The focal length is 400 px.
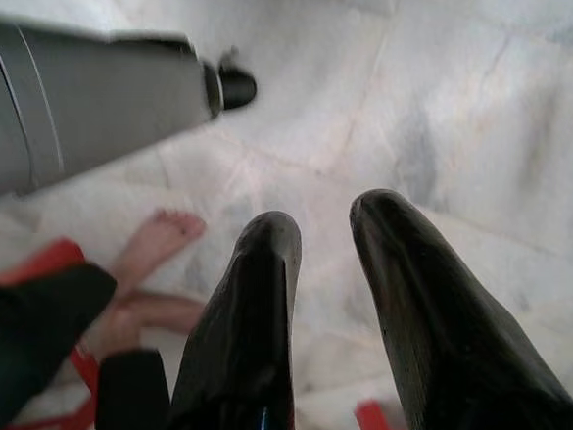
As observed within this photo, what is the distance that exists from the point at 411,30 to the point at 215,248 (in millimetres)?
503

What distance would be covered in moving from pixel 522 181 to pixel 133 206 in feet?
2.320

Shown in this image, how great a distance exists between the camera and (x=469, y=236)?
2.442 feet

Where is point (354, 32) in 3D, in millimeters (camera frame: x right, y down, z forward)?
(107, -289, 629)

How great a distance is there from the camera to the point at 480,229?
29.14 inches

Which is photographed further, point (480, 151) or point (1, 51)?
point (480, 151)

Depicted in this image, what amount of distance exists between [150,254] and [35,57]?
1.906 feet

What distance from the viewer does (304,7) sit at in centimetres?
61.7

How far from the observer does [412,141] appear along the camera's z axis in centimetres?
68.5

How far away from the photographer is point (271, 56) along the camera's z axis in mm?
639

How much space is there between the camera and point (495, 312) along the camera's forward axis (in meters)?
0.062

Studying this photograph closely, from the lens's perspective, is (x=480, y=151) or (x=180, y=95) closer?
(x=180, y=95)

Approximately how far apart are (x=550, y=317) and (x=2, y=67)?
3.134ft

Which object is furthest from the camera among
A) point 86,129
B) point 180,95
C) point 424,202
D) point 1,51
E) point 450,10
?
point 424,202

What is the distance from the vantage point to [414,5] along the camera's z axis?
2.029ft

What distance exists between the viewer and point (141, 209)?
739 millimetres

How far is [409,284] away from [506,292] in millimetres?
837

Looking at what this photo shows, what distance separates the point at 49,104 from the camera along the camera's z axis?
14.8 centimetres

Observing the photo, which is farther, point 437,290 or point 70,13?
point 70,13

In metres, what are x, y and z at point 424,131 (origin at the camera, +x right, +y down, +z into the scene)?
(0.235, -0.142, 0.681)

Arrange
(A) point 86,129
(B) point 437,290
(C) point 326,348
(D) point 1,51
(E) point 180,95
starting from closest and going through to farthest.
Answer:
(B) point 437,290
(D) point 1,51
(A) point 86,129
(E) point 180,95
(C) point 326,348

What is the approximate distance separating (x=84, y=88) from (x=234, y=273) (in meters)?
0.136

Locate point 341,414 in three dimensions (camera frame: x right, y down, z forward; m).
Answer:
(0.127, 0.464, 0.924)
